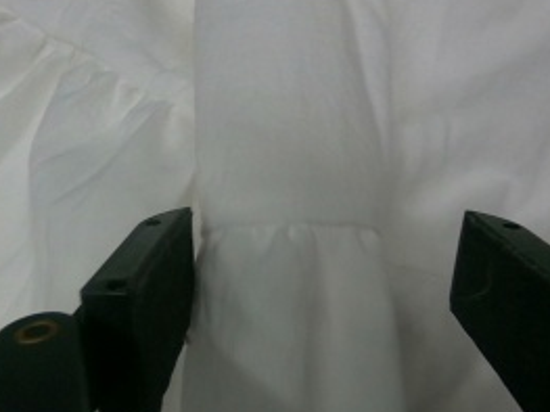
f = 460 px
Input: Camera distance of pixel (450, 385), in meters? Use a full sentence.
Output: Along the camera's viewing axis, pixel (450, 385) is 0.114 meters out.
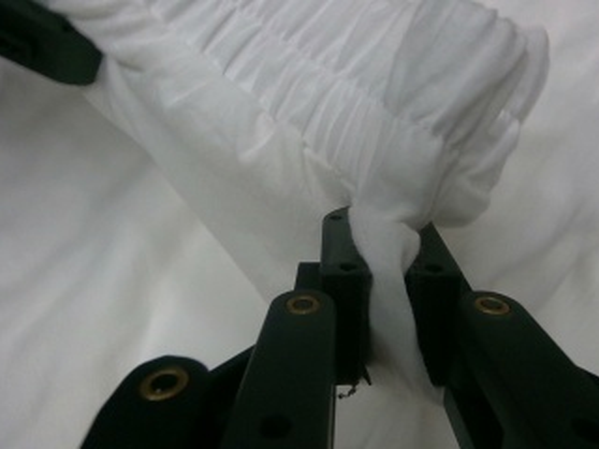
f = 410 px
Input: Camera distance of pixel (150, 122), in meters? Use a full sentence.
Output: Along the camera's viewing axis, pixel (150, 122) is 0.147 meters out.
